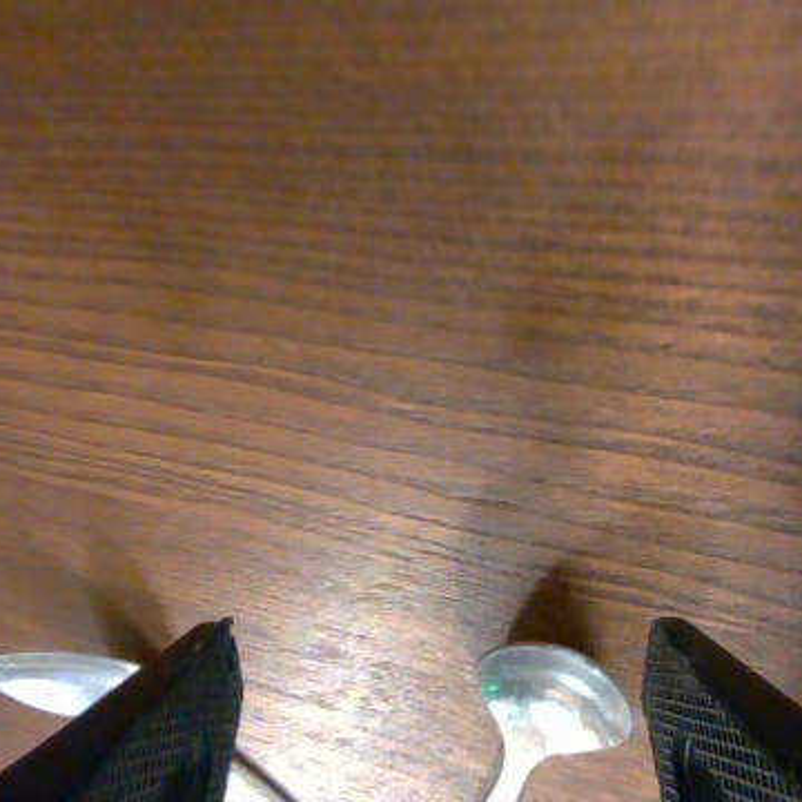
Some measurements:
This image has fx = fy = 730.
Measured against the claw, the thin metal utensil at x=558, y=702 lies right.
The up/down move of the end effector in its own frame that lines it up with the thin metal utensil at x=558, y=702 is 0.03 m down.
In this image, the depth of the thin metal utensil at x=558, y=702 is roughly 0.12 m.
